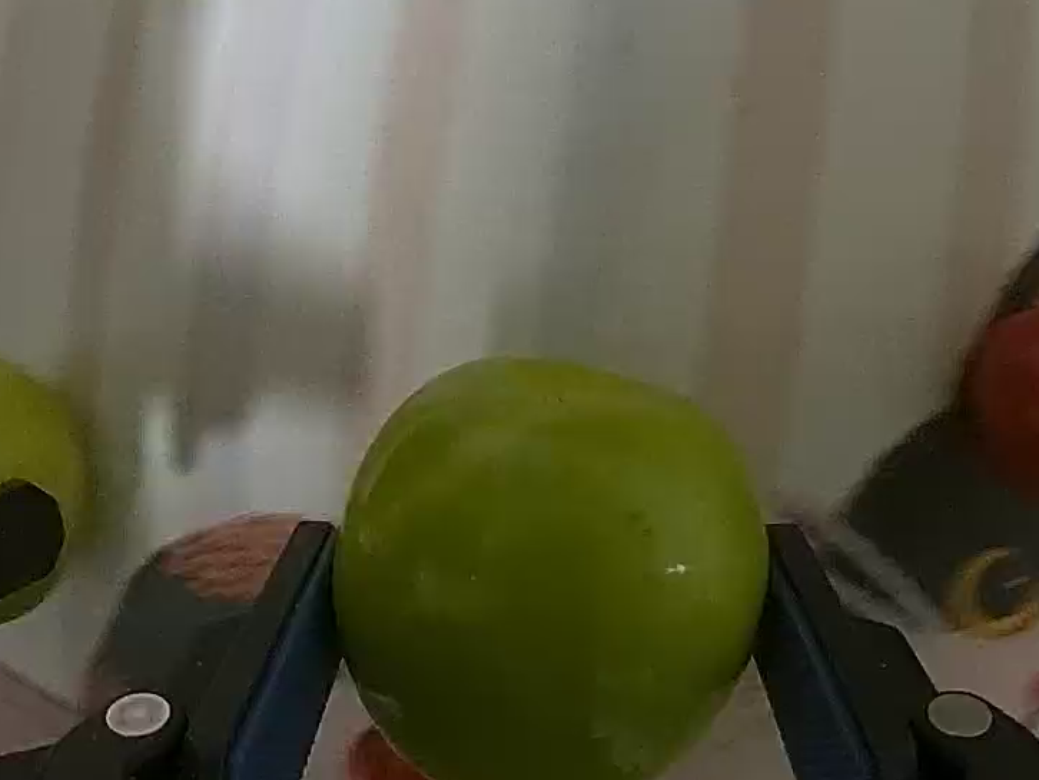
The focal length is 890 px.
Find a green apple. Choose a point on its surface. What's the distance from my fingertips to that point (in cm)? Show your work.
Where the fingertips would meet: at (552, 559), depth ~ 12.9 cm
Green apple: at (554, 534), depth ~ 8.8 cm
Ahead = object depth - fingertip depth = 8.8 - 12.9 = -4.1 cm
Right of the fingertips ~ 0.0 cm
Down from the fingertips ~ -1.4 cm
Distance = sqrt(ahead**2 + right**2 + down**2) = sqrt((-4.1)**2 + 0.0**2 + (-1.4)**2) = 4.3 cm
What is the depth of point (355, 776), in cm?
14.7
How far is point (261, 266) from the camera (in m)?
0.17
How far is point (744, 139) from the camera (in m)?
0.14
